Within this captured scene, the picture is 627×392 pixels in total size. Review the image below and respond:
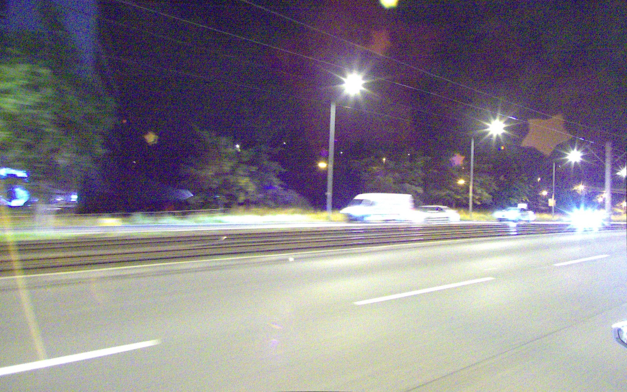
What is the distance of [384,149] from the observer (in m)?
43.7

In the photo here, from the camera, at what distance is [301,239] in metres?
10.6

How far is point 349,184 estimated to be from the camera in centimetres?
6752

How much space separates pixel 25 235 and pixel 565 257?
15.8m

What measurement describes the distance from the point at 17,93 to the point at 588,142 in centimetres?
4360

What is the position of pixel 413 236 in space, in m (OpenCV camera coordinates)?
(3.45, 1.27, 11.31)

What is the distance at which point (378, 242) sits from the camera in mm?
10162

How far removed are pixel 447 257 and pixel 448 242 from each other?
96.5 inches

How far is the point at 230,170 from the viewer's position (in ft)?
107

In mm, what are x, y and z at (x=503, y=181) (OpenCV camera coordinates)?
(35783, -3150, 61212)

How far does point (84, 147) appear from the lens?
71.7ft

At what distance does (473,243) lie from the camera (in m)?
10.1

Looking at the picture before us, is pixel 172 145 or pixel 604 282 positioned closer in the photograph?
pixel 604 282

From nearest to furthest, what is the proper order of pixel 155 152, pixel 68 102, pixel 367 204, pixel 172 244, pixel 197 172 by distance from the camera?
pixel 172 244 → pixel 68 102 → pixel 367 204 → pixel 197 172 → pixel 155 152

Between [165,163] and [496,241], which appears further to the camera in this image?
[165,163]

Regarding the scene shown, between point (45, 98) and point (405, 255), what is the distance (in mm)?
20740

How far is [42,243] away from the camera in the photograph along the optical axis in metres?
9.85

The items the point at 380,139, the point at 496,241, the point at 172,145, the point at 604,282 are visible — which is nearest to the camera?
the point at 604,282

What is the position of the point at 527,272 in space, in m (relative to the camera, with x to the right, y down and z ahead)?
(4.27, 1.44, 6.47)

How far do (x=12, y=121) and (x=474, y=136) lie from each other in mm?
55633

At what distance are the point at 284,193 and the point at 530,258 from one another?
34645 millimetres

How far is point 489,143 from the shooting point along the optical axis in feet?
209
